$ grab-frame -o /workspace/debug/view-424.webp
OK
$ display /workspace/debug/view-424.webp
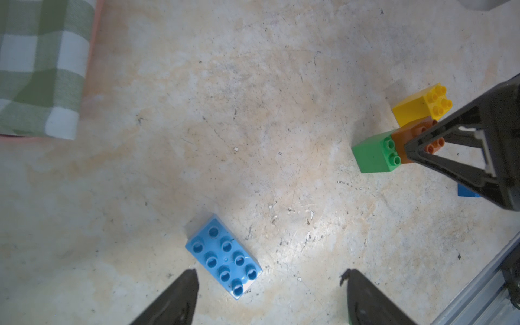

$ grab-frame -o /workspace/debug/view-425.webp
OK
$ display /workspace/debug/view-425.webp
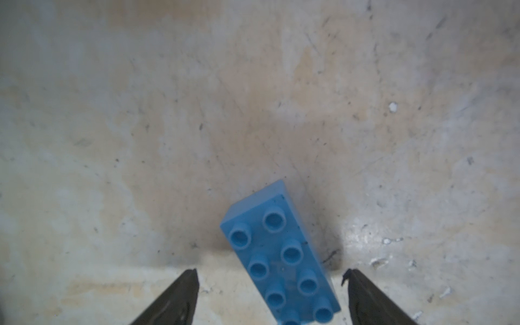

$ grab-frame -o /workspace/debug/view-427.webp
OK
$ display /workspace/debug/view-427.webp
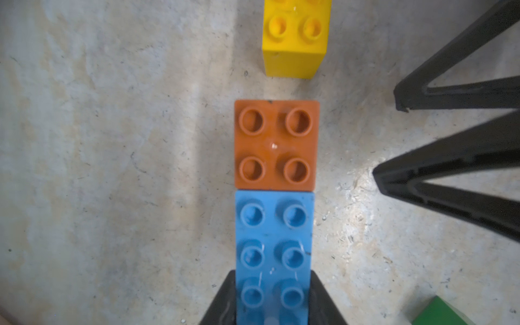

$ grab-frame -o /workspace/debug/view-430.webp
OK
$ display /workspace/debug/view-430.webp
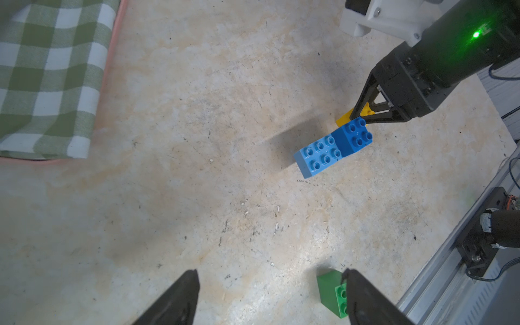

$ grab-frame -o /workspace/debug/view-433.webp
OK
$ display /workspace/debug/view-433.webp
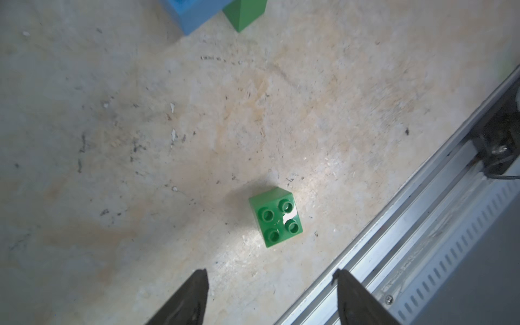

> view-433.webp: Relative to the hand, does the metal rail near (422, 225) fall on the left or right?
Right.
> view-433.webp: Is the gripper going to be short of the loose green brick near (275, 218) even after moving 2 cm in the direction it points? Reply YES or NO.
YES.
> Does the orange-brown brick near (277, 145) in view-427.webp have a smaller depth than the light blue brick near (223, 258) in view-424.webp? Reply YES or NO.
YES.
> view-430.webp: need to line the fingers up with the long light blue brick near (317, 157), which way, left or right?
Right.
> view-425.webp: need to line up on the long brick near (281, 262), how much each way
0.7 cm right and 2.0 cm up.
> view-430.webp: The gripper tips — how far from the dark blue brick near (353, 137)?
16.7 cm.
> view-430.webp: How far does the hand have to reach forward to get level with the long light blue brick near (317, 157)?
12.5 cm.
